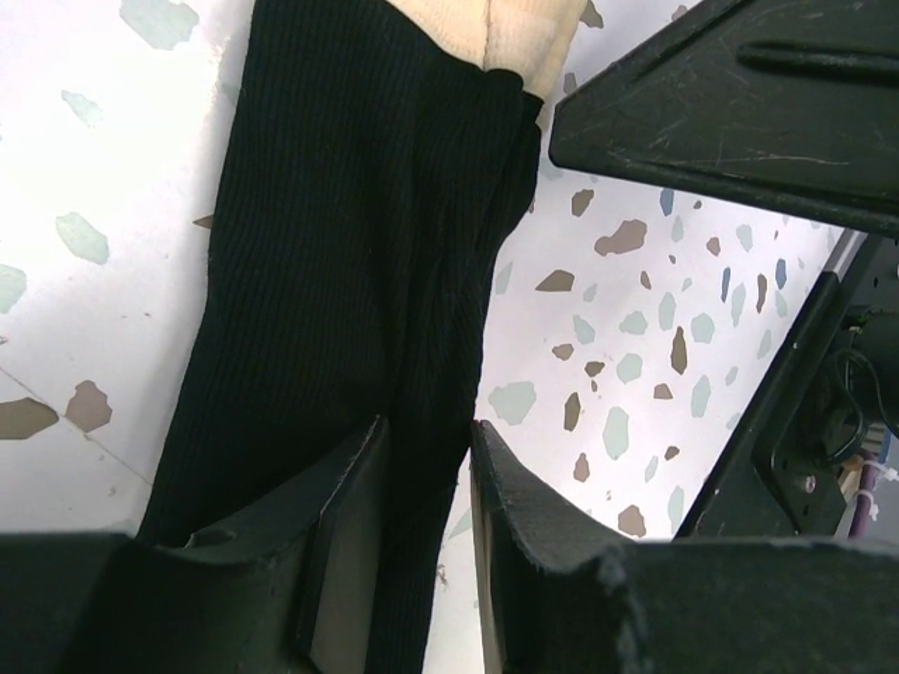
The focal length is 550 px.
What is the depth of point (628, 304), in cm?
21.4
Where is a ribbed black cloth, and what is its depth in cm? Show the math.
Location: (379, 176)
Edges: (208, 299), (481, 359)
Apparent size = √((481 - 208)² + (359 - 299)²) = 280 px
True size ≈ 7.5 cm
Depth = focal length · true size / apparent size = 550 · 7.5 / 280 = 14.7 cm
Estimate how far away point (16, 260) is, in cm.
10.7
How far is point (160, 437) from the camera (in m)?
0.123
